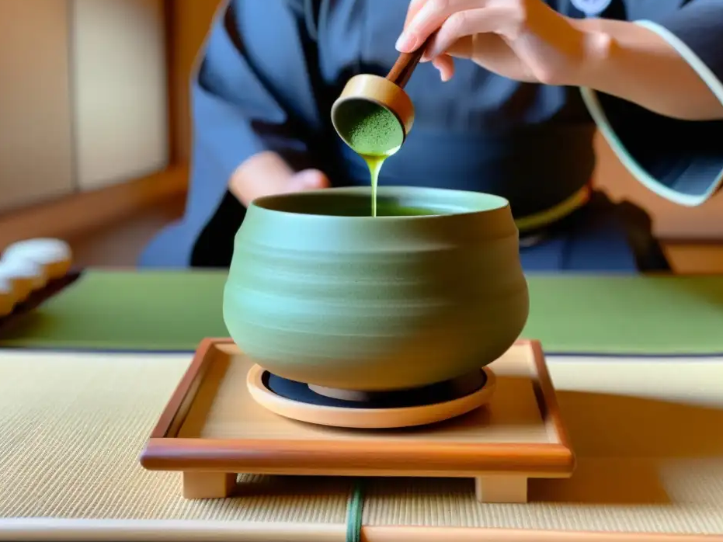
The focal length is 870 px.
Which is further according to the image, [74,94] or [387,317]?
[74,94]

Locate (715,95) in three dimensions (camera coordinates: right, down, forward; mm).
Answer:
(419, -207, 1030)

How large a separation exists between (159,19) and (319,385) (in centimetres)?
368

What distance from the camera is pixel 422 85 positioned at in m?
1.28

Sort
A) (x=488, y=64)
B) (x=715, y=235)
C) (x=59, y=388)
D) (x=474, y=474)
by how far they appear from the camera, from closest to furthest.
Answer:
1. (x=474, y=474)
2. (x=59, y=388)
3. (x=488, y=64)
4. (x=715, y=235)

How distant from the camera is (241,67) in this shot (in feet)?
4.46

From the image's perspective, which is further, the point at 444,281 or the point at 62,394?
the point at 62,394

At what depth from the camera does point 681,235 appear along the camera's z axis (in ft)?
11.3

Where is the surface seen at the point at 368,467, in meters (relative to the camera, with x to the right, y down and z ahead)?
(0.00, 0.11, 0.48)

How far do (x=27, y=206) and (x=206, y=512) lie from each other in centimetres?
231

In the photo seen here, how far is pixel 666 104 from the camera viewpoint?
1.07 metres

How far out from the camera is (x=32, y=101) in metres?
2.54

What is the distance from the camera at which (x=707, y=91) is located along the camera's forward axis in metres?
1.06

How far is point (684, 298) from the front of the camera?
100 cm

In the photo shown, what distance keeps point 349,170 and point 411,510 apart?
976mm

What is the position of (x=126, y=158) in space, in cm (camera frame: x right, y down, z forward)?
(-98, -47, 360)

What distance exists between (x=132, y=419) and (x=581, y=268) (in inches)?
34.1

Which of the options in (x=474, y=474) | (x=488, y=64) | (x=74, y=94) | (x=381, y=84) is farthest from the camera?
(x=74, y=94)

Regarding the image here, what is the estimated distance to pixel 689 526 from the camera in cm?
46

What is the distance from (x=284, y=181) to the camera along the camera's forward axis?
4.03ft

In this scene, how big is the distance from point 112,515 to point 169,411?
0.08 meters

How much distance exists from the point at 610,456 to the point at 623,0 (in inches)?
35.2

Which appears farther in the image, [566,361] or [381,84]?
[566,361]
